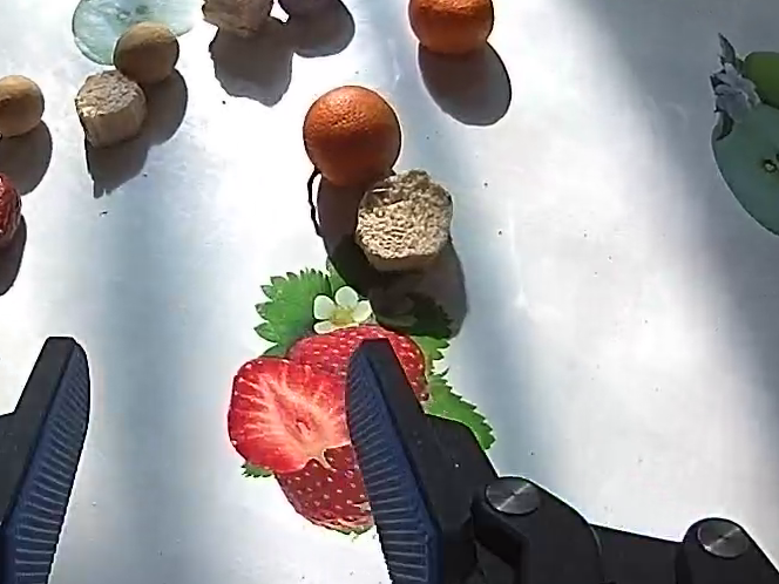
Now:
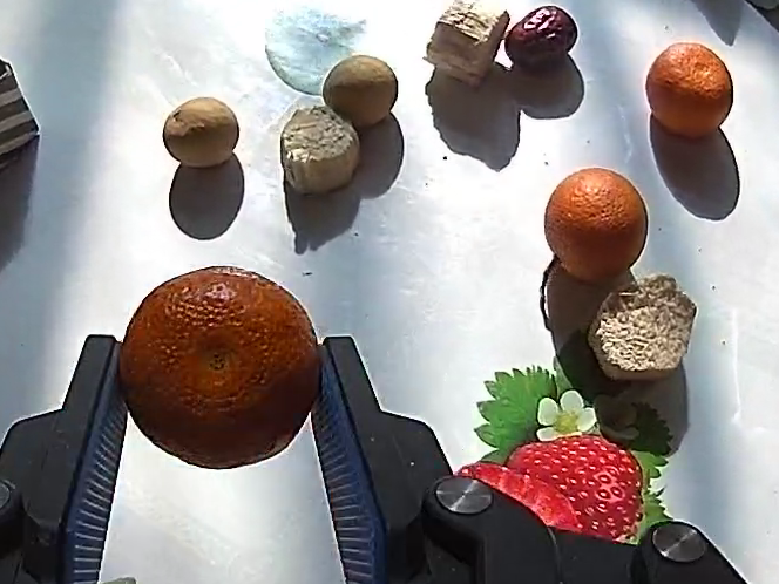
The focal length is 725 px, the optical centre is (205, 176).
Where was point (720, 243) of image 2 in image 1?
[492, 145]
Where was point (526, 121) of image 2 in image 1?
[298, 61]
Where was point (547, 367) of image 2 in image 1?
[320, 268]
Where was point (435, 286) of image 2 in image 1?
[214, 210]
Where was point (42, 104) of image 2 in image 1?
out of view
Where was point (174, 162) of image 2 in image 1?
out of view
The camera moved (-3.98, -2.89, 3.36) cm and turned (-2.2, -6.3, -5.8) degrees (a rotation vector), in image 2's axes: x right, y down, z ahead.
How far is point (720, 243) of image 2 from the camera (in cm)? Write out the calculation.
Same point in image 1: (492, 145)
Lens distortion: too large to triangulate
Depth ≈ 18.6 cm
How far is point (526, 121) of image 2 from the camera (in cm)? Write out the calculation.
Same point in image 1: (298, 61)
Lens distortion: too large to triangulate
Depth ≈ 22.9 cm
